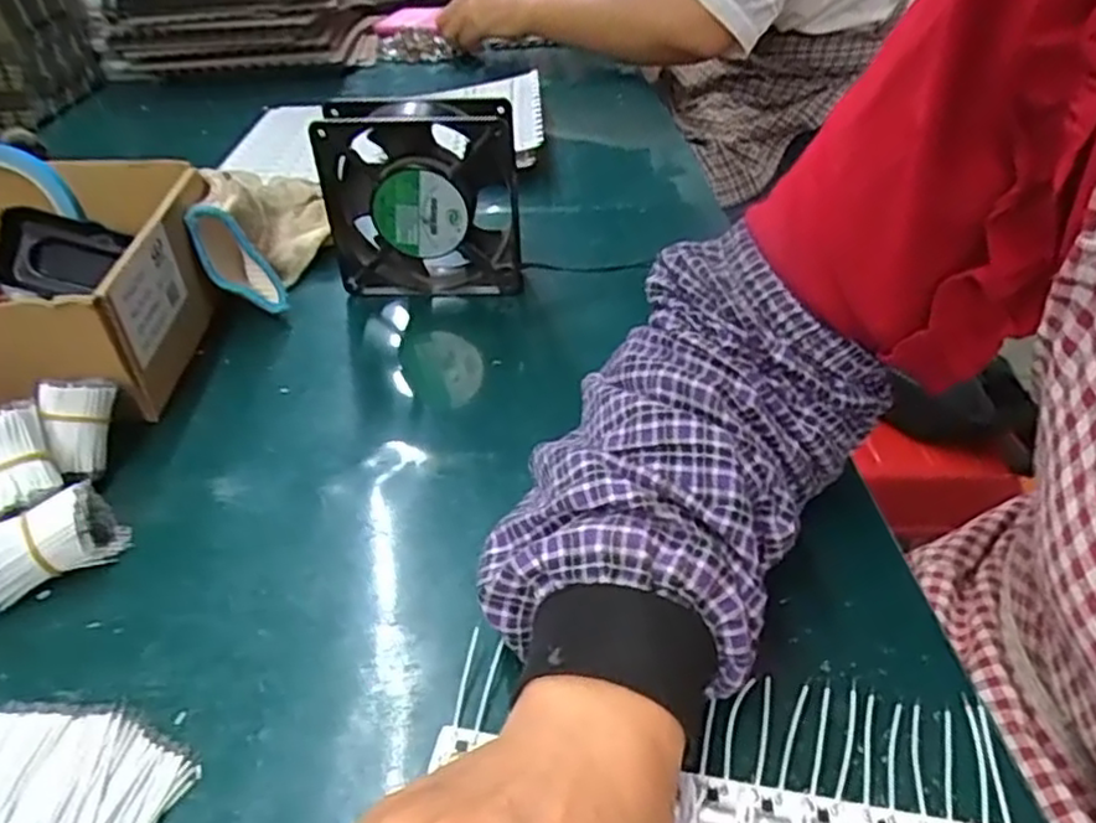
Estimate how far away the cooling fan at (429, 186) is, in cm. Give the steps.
Endpoints: (322, 196), (517, 196)
True span ≈ 12.5 cm
Span in the image = 517 − 322 = 195 px
Focal length ≈ 780 px
Depth = focal length × true span ÷ span in the image = 780 × 12.5 ÷ 195 = 50.0 cm
